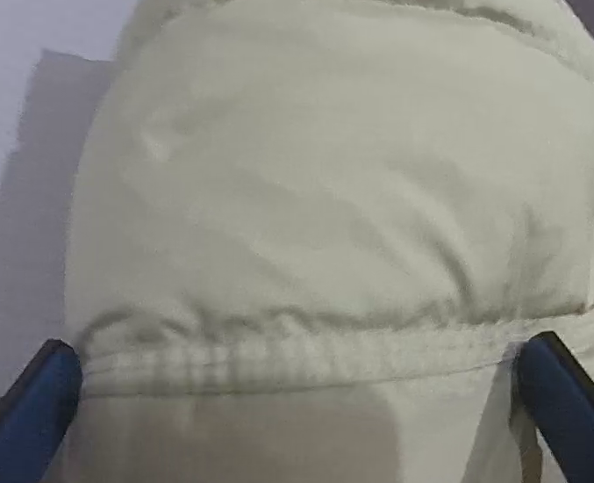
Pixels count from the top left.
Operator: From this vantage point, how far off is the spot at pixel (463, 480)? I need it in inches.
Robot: 3.6 in
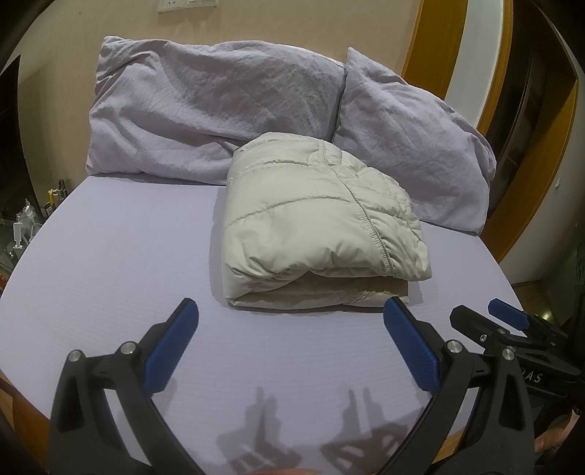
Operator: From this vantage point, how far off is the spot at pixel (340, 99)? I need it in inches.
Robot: 17.3 in
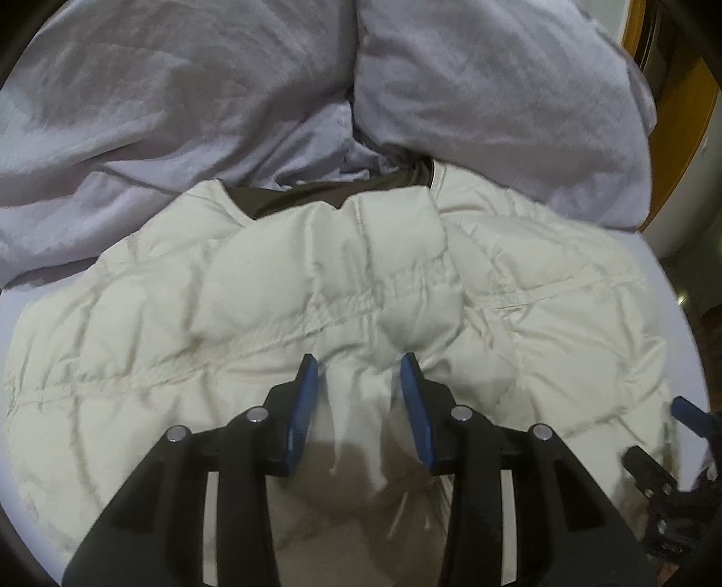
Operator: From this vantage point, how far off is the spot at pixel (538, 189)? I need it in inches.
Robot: 9.9 in
